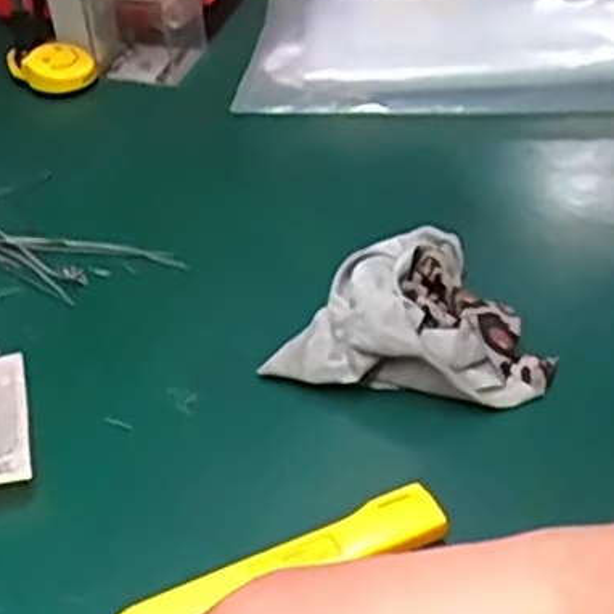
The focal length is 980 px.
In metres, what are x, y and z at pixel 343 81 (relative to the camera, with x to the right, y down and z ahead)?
(0.022, -0.135, 0.595)

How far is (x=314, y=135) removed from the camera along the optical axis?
583 millimetres

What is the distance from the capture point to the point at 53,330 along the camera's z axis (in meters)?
0.44

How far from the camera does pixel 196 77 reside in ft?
2.06

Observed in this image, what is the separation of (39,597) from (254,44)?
1.440 ft

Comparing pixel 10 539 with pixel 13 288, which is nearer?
pixel 10 539

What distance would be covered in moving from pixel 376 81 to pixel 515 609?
429 millimetres

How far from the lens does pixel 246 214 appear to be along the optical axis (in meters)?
0.59

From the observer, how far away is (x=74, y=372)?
420mm

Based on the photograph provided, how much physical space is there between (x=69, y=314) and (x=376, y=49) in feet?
0.94

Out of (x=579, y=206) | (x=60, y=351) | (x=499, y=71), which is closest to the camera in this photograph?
(x=60, y=351)

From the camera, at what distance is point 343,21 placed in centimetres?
66.3

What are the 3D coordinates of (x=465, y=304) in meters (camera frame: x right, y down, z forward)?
(0.065, -0.001, 0.401)

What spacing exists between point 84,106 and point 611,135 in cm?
31.6

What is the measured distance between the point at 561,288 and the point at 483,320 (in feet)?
0.70

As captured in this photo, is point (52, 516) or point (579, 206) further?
point (579, 206)

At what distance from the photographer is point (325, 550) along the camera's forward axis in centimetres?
32.2

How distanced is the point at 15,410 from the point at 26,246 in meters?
0.13

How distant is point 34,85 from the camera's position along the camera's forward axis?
2.068 feet

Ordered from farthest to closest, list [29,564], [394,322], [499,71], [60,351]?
1. [499,71]
2. [60,351]
3. [394,322]
4. [29,564]

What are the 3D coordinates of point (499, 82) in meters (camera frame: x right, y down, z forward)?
(0.114, -0.133, 0.587)

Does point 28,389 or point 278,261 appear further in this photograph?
point 278,261

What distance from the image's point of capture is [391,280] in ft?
1.43
